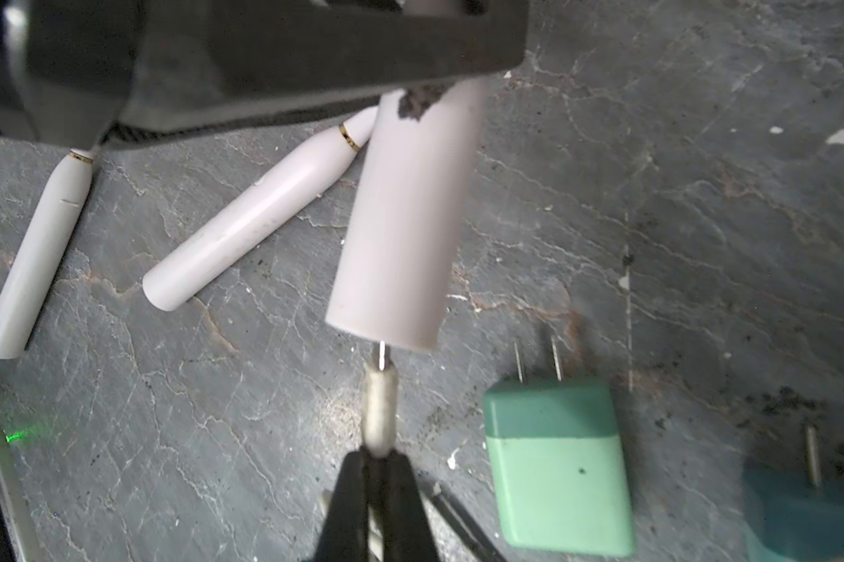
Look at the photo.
the green charger sideways distance from gripper	Right 55mm
the green charger depth from viewpoint	141mm
